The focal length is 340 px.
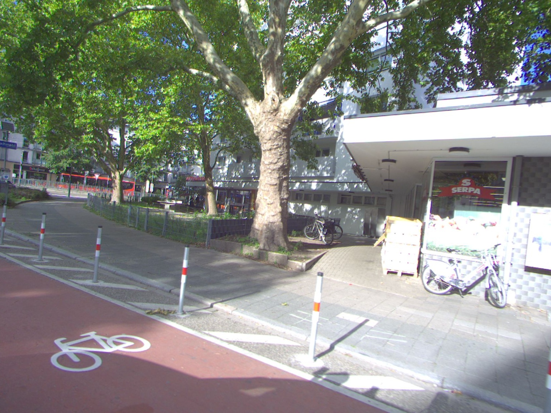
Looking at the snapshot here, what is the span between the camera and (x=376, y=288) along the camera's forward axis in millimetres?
7374

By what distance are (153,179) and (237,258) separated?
69.9 m

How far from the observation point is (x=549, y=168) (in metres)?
6.83

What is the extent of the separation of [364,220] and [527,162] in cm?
1517

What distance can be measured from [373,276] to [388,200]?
13.6m

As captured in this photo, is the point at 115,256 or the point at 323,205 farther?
the point at 323,205

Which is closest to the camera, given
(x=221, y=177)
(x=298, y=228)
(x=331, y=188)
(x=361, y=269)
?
(x=361, y=269)

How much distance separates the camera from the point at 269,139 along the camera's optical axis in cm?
879

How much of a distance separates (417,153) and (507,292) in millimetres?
3309

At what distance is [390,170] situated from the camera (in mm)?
10823

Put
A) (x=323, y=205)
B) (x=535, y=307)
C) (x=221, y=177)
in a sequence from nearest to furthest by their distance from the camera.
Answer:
(x=535, y=307), (x=323, y=205), (x=221, y=177)

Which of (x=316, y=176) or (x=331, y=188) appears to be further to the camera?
(x=316, y=176)

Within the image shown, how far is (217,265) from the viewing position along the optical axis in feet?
25.5

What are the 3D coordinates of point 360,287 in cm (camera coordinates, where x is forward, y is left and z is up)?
(727, -183, -168)

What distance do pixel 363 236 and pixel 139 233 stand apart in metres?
13.6

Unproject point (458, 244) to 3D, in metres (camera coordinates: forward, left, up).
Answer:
(7.69, -4.13, -0.83)

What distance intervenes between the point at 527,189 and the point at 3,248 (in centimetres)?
1137

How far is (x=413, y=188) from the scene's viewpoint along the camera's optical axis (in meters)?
15.9

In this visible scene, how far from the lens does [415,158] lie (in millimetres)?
8383

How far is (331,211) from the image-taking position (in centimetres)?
2459

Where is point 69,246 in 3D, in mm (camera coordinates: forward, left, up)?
(8412, 5142, -965)

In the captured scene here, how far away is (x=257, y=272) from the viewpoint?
7563 millimetres
